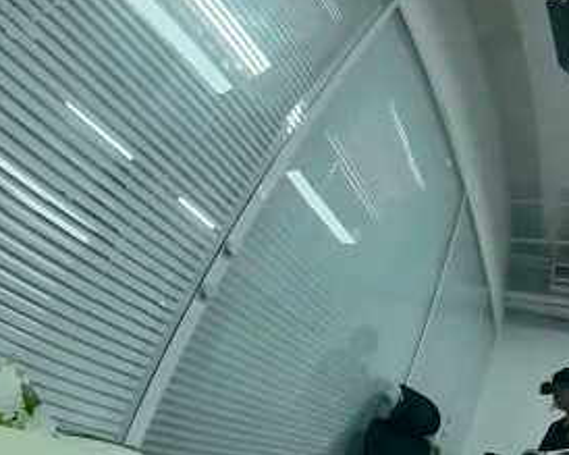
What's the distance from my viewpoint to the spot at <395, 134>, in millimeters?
Depth: 1148 mm.
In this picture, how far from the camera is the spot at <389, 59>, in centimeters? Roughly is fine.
113 cm or so.
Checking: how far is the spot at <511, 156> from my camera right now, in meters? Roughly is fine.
The depth is 2.47 m.
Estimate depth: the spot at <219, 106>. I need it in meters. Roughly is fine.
It's roughly 0.65 m from the lens.
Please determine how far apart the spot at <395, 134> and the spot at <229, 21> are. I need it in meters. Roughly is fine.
Around 0.72 m.
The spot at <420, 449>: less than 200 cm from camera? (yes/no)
yes
